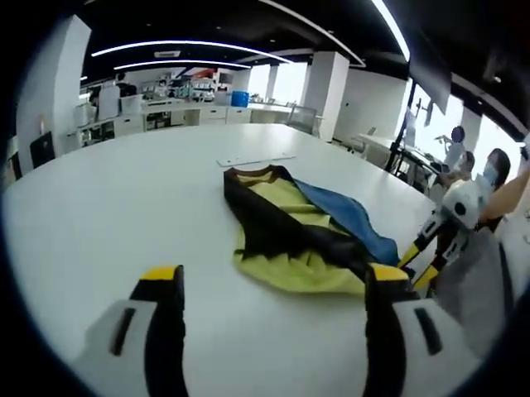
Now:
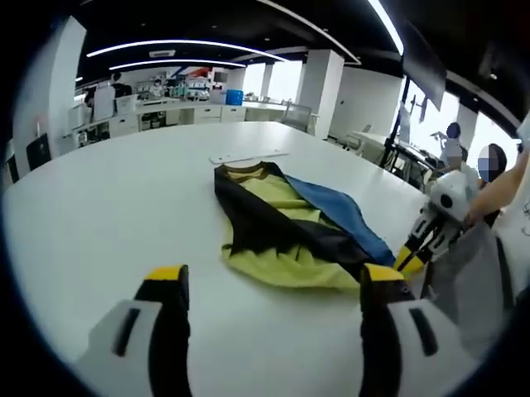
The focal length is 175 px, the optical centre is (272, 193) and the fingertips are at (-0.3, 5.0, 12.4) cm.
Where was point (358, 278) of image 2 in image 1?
[364, 278]
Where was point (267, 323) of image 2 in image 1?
[279, 328]
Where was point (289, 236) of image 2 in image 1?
[300, 242]
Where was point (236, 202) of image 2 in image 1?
[247, 206]
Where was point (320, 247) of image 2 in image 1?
[331, 253]
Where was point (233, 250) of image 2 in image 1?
[245, 255]
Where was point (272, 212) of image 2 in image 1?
[283, 216]
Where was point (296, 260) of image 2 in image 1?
[308, 265]
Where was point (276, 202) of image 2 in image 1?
[286, 206]
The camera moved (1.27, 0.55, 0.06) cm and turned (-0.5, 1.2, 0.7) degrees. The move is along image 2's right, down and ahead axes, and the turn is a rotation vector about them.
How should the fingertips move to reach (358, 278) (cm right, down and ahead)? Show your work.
In image 1: (364, 278)
Lens distortion: too large to triangulate
Depth ≈ 20.8 cm
Right of the camera ≈ 12.5 cm
Down from the camera ≈ 12.3 cm
From the fingertips = (right, down, depth) − fingertips = (12.5, 12.3, 20.8) − (-0.3, 5.0, 12.4) = (12.8, 7.3, 8.4) cm
Is that point where the fingertips would close? no
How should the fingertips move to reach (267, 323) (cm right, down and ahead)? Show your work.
In image 1: (279, 328)
Lens distortion: too large to triangulate
Depth ≈ 15.5 cm
Right of the camera ≈ -0.6 cm
Down from the camera ≈ 14.6 cm
From the fingertips = (right, down, depth) − fingertips = (-0.6, 14.6, 15.5) − (-0.3, 5.0, 12.4) = (-0.3, 9.6, 3.1) cm
Is that point where the fingertips would close? no
